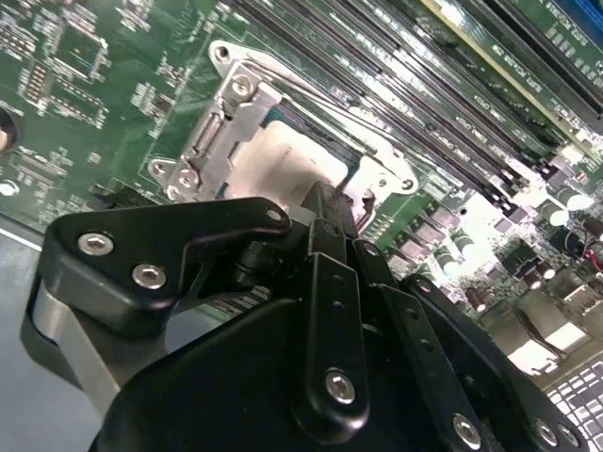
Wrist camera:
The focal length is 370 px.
1. If you measured straight from the spot at pixel (378, 255) to the spot at pixel (319, 171) with a ruler, what would you get?
a. 2cm
b. 5cm
c. 10cm
d. 22cm
b
2. From where this photo was taken, how far away is the spot at pixel (127, 287)?
a. 11cm
b. 19cm
c. 7cm
d. 4cm
c
3. For the spot at pixel (232, 344) and the spot at pixel (319, 171), which is farther from the camera?
a. the spot at pixel (232, 344)
b. the spot at pixel (319, 171)
b
4. How much farther into the scene does the spot at pixel (300, 195) lie than the spot at pixel (414, 284)?
a. 1cm
b. 2cm
c. 4cm
d. 9cm
c
